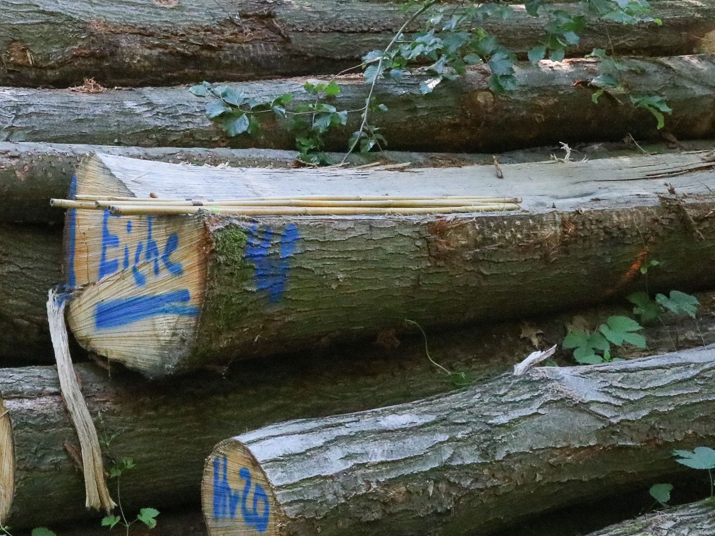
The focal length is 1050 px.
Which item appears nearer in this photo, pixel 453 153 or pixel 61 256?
pixel 61 256

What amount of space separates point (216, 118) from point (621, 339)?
5.19 ft

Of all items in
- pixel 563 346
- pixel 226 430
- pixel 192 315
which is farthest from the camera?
pixel 563 346

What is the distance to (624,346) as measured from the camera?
3.50 metres

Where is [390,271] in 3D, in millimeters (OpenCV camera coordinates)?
(85, 8, 2765)

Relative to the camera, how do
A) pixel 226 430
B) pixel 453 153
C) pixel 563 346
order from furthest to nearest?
pixel 453 153
pixel 563 346
pixel 226 430

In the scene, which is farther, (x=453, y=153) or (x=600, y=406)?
(x=453, y=153)

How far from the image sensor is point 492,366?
335 centimetres

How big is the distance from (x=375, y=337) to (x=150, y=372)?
741mm

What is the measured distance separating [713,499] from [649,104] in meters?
2.20

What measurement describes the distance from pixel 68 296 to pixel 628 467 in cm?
157

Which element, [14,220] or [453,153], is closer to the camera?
[14,220]

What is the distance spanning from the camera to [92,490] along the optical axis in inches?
105

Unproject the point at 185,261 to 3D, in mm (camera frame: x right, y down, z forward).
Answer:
(-396, -15, 2385)

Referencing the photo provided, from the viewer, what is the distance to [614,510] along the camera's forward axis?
121 inches

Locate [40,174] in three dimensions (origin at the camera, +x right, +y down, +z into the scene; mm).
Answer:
(-911, -270, 2936)

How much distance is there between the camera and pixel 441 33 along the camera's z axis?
431 centimetres

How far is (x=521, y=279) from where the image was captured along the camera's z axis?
3170mm

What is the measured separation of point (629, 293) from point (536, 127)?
1.21 metres

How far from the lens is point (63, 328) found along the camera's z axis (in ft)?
9.16

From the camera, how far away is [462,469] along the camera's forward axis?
2503 mm

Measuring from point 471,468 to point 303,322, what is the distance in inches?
21.6

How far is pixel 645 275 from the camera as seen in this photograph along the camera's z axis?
11.8ft
